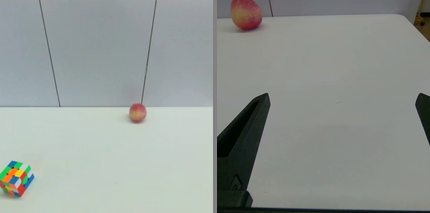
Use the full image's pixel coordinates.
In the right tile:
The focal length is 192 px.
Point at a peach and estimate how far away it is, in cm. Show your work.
Location: (246, 14)
Edges: (230, 15), (261, 15)
Span in pixels = 261 − 230 = 31 px
Physical span ≈ 7.9 cm
Distance from the camera = focal length × physical span / span in pixels = 192 × 7.9 / 31 = 48.9 cm
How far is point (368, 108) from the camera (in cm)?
29.9
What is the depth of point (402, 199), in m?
0.202
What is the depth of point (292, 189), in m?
0.210
